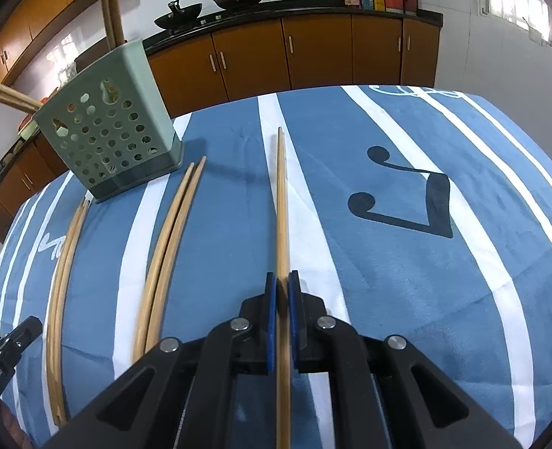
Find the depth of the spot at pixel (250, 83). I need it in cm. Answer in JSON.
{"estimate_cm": 112.9}
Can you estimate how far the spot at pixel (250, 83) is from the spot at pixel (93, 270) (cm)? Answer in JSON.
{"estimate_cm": 129.1}
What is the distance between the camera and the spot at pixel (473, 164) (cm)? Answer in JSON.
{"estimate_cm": 16.9}
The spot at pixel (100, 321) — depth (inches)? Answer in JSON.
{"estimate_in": 5.0}
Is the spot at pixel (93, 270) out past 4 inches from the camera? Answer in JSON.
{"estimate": true}
